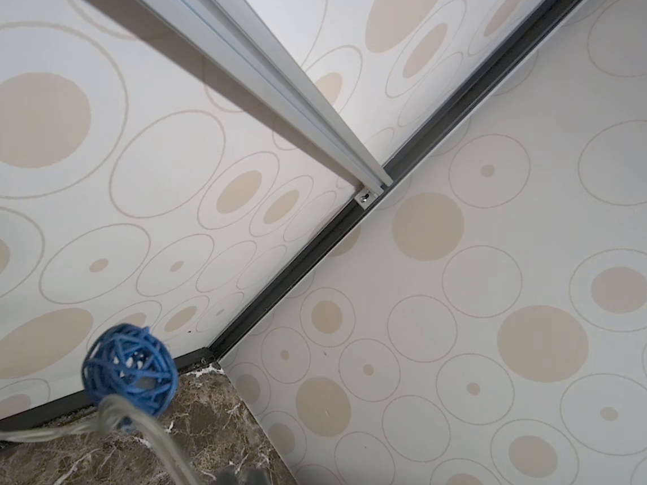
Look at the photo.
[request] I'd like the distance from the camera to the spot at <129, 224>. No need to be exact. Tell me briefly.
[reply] Around 301 millimeters.
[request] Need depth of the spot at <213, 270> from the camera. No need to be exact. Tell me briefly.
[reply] Roughly 498 millimeters from the viewpoint.
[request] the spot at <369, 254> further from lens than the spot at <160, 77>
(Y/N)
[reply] Y
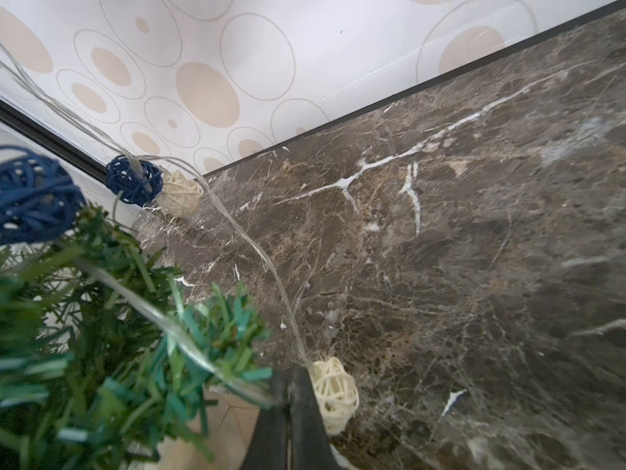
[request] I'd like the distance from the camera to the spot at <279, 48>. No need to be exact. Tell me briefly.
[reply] Around 325 millimeters.
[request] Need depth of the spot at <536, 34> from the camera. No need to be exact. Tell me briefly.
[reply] Roughly 260 millimeters from the viewpoint.
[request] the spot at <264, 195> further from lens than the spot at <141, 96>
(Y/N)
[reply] N
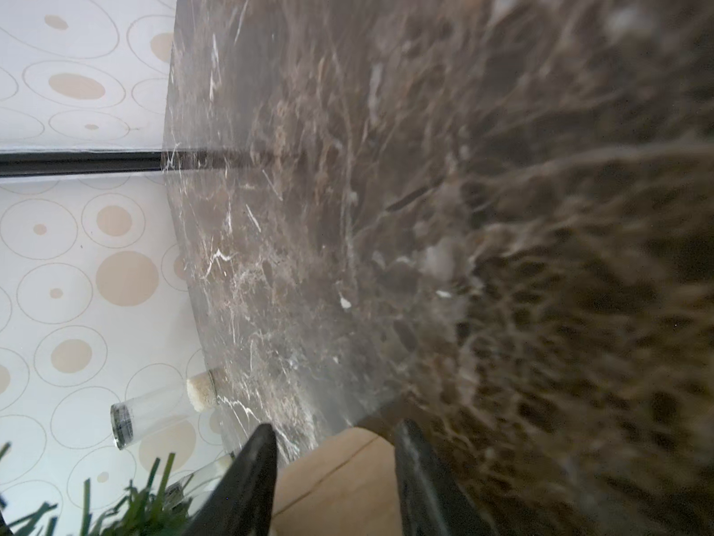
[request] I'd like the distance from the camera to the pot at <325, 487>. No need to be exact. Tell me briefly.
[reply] Around 111 millimeters.
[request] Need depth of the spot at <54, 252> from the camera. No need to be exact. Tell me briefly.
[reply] Roughly 512 millimeters from the viewpoint.
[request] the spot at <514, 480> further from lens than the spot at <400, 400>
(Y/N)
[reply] N
